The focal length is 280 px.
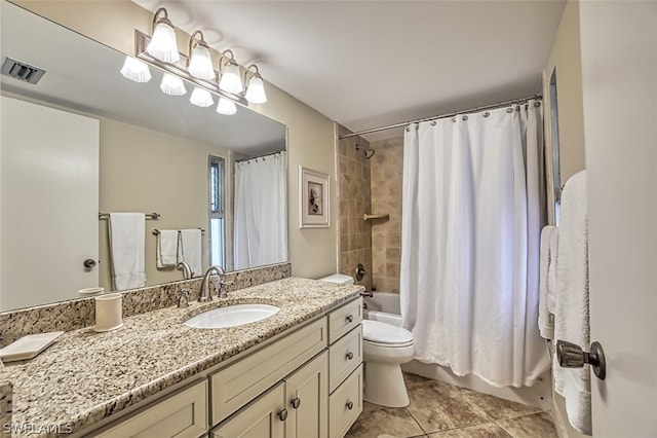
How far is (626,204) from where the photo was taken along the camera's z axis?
1.44ft

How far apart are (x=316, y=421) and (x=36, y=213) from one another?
4.42 ft

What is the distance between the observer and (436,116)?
2363mm

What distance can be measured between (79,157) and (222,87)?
0.76 metres

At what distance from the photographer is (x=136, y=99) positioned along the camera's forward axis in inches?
47.9

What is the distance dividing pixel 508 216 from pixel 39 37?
2527 mm

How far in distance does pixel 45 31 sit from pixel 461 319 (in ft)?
8.66

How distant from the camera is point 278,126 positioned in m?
1.93

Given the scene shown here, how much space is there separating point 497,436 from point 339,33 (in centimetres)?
239

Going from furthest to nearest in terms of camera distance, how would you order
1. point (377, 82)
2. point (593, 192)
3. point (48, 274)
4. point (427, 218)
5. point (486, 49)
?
1. point (427, 218)
2. point (377, 82)
3. point (486, 49)
4. point (48, 274)
5. point (593, 192)

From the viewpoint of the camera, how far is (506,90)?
2.01 m

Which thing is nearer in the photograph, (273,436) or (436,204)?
(273,436)

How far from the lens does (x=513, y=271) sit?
6.25 feet

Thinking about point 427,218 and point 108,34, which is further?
point 427,218

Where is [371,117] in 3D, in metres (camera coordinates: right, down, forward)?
(0.38, -0.91, 2.50)

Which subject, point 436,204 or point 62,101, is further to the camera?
point 436,204

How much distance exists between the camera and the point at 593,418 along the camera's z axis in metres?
0.60

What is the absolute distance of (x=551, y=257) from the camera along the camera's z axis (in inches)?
50.1

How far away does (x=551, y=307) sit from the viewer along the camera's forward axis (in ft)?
4.06

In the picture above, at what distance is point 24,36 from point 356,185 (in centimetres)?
238

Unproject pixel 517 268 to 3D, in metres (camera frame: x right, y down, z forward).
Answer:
(1.28, 0.34, 1.88)

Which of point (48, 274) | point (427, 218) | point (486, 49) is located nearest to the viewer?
point (48, 274)

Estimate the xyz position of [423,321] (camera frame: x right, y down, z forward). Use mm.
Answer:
(759, 817, 2230)
